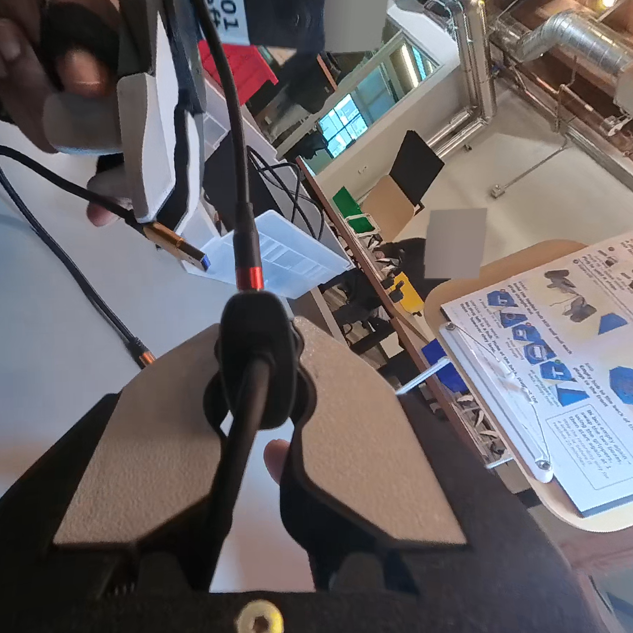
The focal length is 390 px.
The actual distance between the red-ringed plug at pixel 247,275 and the orange plug at pixel 173,246 is close to 2.8 inches.
The z-distance from the camera to the red-ringed plug at pixel 247,275 is 4.0 inches.
The distance from the camera to the hub at pixel 256,356 is 3.2 inches.
Looking at the orange plug at pixel 173,246 and the instruction sheet at pixel 599,366, what sits nearer the lens is the orange plug.
In the real scene, the hub at pixel 256,356 and the instruction sheet at pixel 599,366 are separated by 21.7 inches, point to point.
In terms of distance to the camera, between the surface at 499,432 and the surface at 549,173 the larger belongs to the surface at 549,173.
The surface at 573,387 lies at roughly 19.8 inches from the camera.
